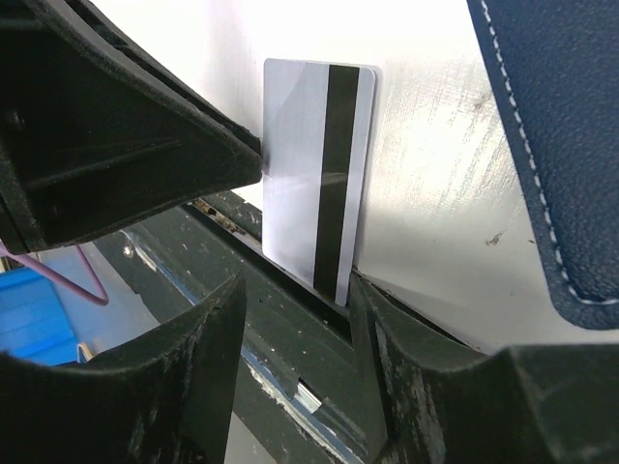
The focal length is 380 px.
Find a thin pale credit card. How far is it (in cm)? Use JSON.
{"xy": [316, 101], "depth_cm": 13.1}
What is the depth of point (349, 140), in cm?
12.6
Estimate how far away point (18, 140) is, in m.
0.102
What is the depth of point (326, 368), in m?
0.170
